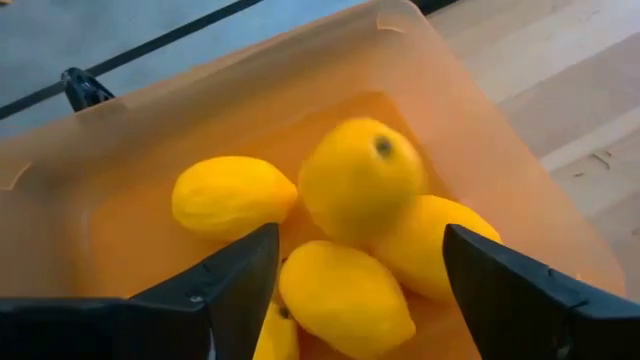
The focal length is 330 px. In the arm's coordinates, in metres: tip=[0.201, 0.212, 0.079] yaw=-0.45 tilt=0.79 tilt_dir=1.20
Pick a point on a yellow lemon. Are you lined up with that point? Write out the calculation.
Yellow lemon: pixel (343, 298)
Going straight down, the gripper lands at: (352, 266)
Error right in the picture ≈ -0.004 m
Error up in the picture ≈ -0.014 m
Picture right, in the arm's axes = (cos(yaw), sin(yaw)) = (cos(-0.45), sin(-0.45)) = (0.900, -0.435)
Picture up, in the arm's axes = (-sin(yaw), cos(yaw)) = (0.435, 0.900)
Move = error right × picture right + error up × picture up = -0.004 × (0.900, -0.435) + (-0.014) × (0.435, 0.900) = (-0.010, -0.011) m
Goal = tip + move = (0.201, 0.212) + (-0.010, -0.011) = (0.191, 0.201) m
Length of the move = √((-0.010)² + (-0.011)²) = 0.015 m
Lined up (within 0.02 m)? 0.015 < 0.02, so yes
